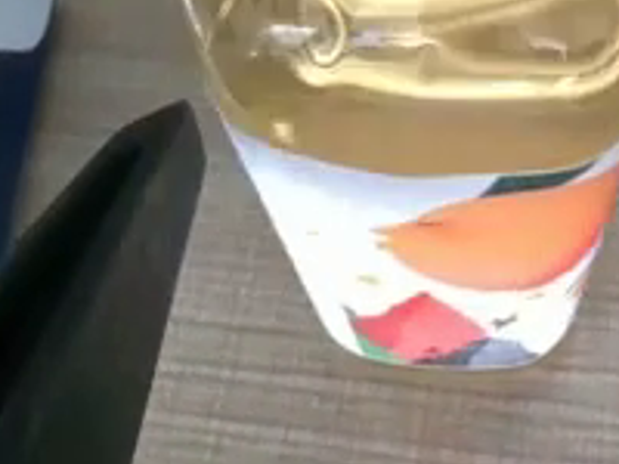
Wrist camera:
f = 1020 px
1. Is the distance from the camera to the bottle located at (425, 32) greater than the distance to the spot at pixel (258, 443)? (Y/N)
N.
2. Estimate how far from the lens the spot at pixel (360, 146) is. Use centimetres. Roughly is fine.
~12cm.
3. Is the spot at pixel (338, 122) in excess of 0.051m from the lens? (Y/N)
Y.
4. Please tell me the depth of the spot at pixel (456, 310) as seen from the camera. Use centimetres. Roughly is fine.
~18cm.
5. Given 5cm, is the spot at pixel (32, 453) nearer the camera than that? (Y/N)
N.
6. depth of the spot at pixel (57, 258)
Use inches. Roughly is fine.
~4in.
